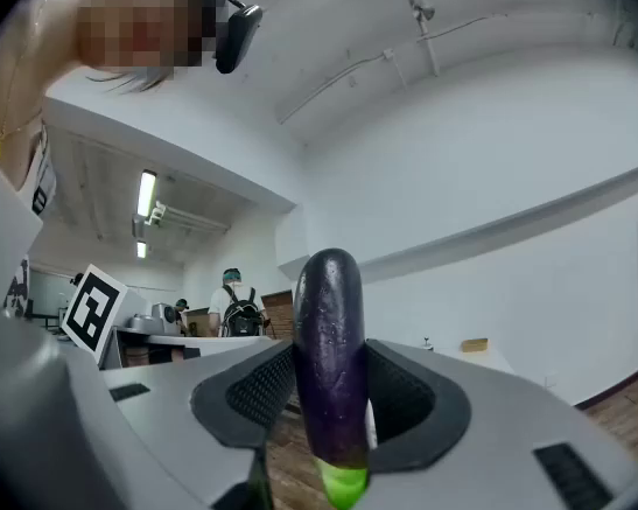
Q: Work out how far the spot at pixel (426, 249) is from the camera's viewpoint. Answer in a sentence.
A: Its depth is about 1.21 m.
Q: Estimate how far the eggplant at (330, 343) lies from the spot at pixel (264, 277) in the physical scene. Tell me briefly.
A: Just about 2.34 m.
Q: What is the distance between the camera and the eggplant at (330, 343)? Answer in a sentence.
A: It's about 0.09 m away.
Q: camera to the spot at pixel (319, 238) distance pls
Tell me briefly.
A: Roughly 1.66 m.
